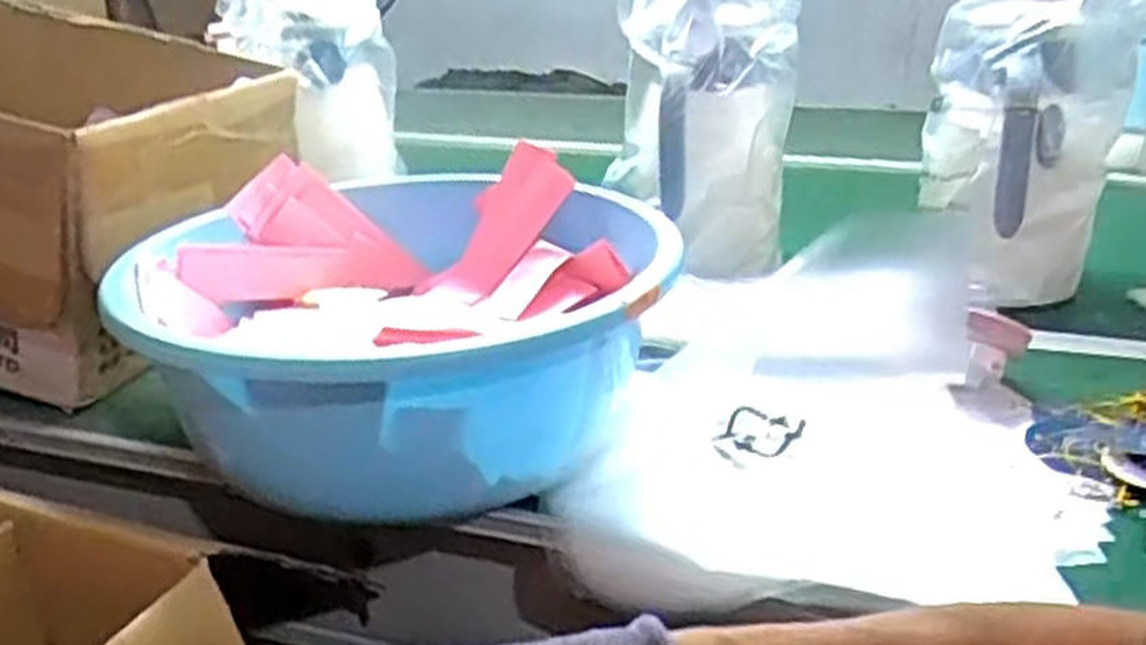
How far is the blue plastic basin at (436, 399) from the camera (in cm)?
70.1
